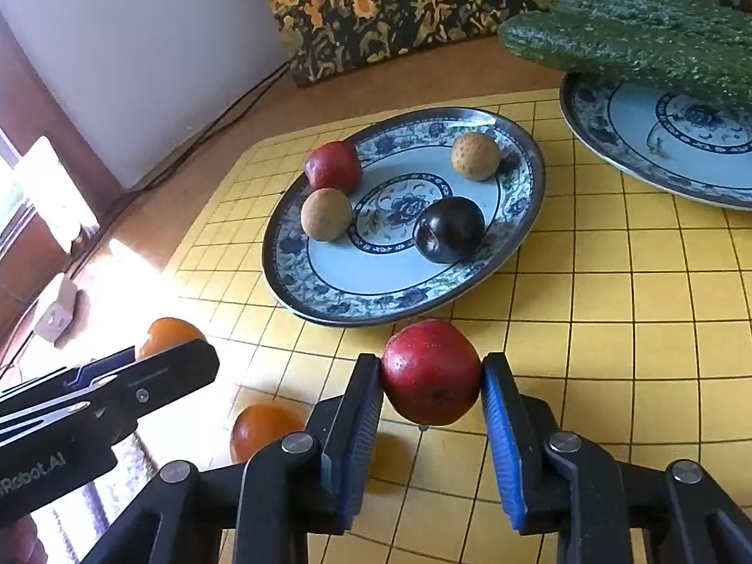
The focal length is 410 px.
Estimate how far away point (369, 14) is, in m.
0.352
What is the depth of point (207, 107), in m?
0.456
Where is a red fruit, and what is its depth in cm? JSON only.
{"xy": [432, 370], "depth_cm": 10.7}
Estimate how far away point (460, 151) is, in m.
0.189
